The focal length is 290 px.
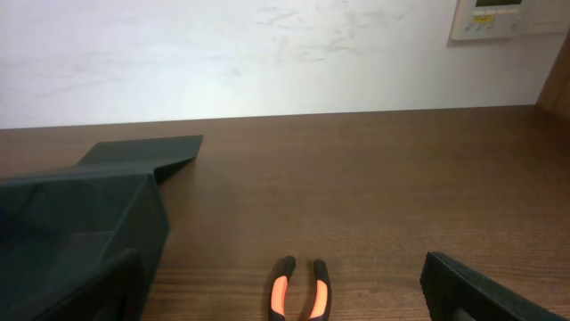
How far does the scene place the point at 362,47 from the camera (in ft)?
1.805

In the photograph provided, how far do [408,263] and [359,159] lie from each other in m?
0.202

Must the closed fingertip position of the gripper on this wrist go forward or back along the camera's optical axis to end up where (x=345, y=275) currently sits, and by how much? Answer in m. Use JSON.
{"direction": "forward", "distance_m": 0.189}

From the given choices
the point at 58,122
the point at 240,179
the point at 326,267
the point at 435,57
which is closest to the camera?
the point at 326,267

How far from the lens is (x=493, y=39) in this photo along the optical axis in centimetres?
54.5

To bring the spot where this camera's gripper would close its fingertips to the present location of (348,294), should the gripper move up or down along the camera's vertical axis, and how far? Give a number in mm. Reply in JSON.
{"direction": "down", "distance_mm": 90}

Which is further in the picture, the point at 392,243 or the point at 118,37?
the point at 118,37

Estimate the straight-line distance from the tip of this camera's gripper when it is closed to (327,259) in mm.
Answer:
222

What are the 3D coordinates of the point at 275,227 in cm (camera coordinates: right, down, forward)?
(-0.8, 8.1, 34.3)

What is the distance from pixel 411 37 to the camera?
0.540 m

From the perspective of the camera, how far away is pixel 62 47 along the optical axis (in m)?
0.542

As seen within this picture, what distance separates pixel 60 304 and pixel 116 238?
7.78 inches

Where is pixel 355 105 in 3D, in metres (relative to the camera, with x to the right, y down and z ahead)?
(0.156, -0.114, 0.614)

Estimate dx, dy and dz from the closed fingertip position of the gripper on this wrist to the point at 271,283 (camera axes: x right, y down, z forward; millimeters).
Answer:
(-11, 86, 184)

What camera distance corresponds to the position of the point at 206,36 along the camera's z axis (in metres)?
0.536

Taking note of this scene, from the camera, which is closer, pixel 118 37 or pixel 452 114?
pixel 118 37

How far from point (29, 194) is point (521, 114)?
0.812 metres

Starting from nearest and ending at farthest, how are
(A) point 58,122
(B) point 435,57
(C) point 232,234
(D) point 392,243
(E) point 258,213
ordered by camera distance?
1. (D) point 392,243
2. (C) point 232,234
3. (E) point 258,213
4. (B) point 435,57
5. (A) point 58,122

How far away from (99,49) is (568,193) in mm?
782

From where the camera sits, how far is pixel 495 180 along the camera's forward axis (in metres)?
0.401

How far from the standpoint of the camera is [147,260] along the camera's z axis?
28.2cm

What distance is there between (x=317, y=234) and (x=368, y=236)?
5.7 cm

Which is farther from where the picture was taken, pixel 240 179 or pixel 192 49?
pixel 192 49

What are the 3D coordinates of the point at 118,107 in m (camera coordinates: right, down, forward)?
(-0.348, -0.110, 0.609)

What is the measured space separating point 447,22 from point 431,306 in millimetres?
589

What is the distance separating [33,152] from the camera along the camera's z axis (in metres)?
0.528

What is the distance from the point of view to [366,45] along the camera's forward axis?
54.8cm
